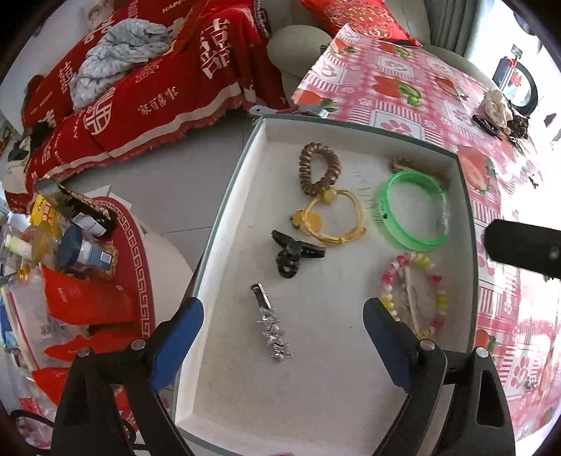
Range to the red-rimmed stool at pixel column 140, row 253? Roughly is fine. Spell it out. four hundred twenty-three millimetres
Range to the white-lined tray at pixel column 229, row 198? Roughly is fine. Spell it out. one hundred sixty-two millimetres
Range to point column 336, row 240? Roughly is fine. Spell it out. one hundred sixty-four millimetres
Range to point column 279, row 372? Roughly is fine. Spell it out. one hundred forty millimetres
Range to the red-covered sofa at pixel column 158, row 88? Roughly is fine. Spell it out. six hundred forty-nine millimetres
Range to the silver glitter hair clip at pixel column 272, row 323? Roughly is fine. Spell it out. one hundred fifty-two millimetres
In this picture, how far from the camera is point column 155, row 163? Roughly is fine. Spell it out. nine hundred sixty-five millimetres
